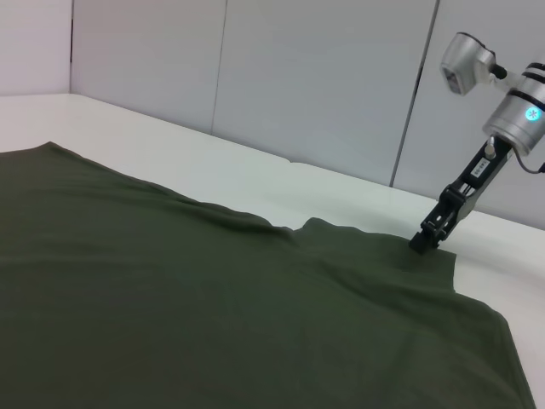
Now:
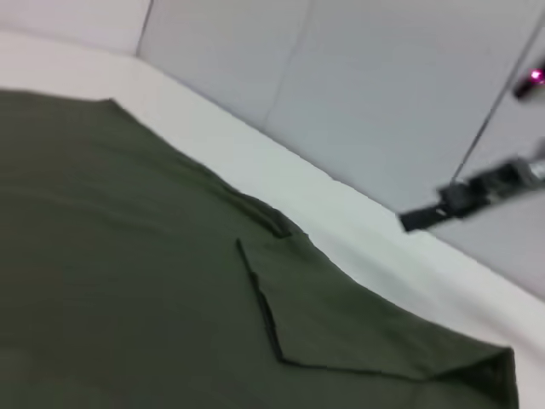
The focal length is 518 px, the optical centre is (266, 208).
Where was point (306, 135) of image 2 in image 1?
[255, 126]
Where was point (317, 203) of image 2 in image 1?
[278, 190]
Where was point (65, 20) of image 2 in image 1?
out of view
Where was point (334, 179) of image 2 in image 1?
[292, 161]
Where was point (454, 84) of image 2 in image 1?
[381, 41]
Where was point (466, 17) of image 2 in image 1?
out of view
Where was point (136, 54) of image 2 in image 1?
[70, 90]
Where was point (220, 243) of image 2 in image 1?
[185, 257]
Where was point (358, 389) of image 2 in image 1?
[345, 364]
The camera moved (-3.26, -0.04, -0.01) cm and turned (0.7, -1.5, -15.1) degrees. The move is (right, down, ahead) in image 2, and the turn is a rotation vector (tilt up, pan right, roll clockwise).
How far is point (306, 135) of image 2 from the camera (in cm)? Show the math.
Same point in image 1: (255, 126)
Lens distortion: small
Without the rotation = (255, 126) rotated by (-0.7, 1.5, 15.1) degrees = (289, 134)
Disparity in x = 289 − 306 = -17 px
Pixels from centre = 289 − 266 = 23 px
Depth = (focal length × move right − pixels from centre × move ahead) ÷ disparity = (518 × (-3.26) − 23 × (-0.01)) ÷ (-17) = (-1688.68 − (-0.23)) ÷ (-17) = -1688.45 ÷ (-17) = 99.3 cm
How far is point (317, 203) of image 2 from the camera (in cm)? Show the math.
Same point in image 1: (278, 190)
Lens distortion: small
Without the rotation = (278, 190) rotated by (-0.7, 1.5, 15.1) degrees = (295, 202)
Disparity in x = 295 − 317 = -22 px
Pixels from centre = 295 − 266 = 29 px
Depth = (focal length × move right − pixels from centre × move ahead) ÷ disparity = (518 × (-3.26) − 29 × (-0.01)) ÷ (-22) = (-1688.68 − (-0.29)) ÷ (-22) = -1688.39 ÷ (-22) = 76.7 cm
